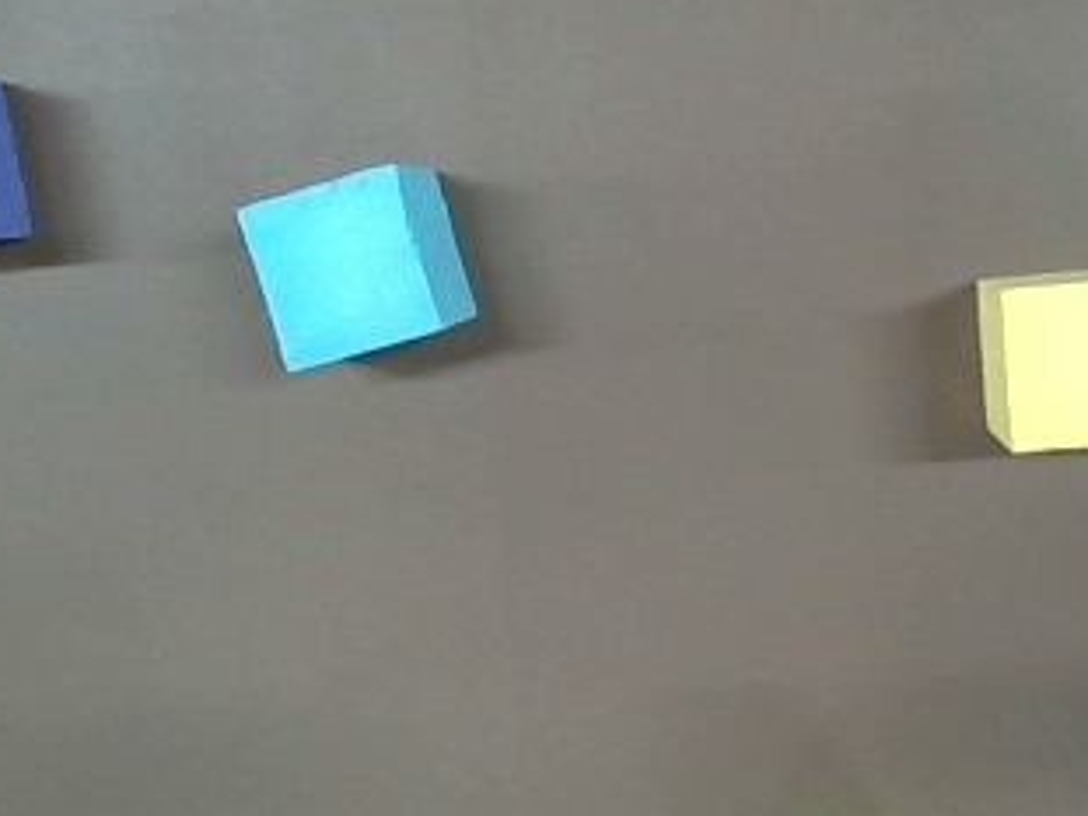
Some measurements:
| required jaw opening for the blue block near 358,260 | 7.1 cm |
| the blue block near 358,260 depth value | 48.1 cm |
